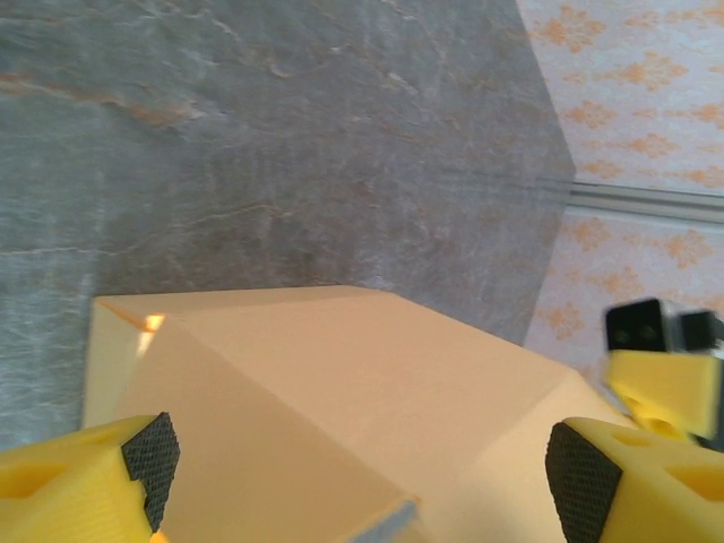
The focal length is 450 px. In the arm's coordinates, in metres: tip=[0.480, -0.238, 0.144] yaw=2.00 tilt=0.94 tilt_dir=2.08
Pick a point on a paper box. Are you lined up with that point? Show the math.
Paper box: at (333, 410)
Spot straight below the gripper: (126, 313)
Error right in the image ≈ 0.014 m
Error up in the image ≈ -0.012 m
Image right, in the arm's axes = (cos(yaw), sin(yaw)) = (cos(2.00), sin(2.00)) = (-0.416, 0.909)
Image up, in the arm's axes = (-sin(yaw), cos(yaw)) = (-0.909, -0.416)
Move = error right × image right + error up × image up = 0.014 × (-0.416, 0.909) + (-0.012) × (-0.909, -0.416) = (0.005, 0.018) m
New position = tip + move = (0.480, -0.238) + (0.005, 0.018) = (0.485, -0.220) m
Distance to move = √(0.005² + 0.018²) = 0.019 m
Lined up (within 0.02 m)? 0.019 < 0.02, so yes
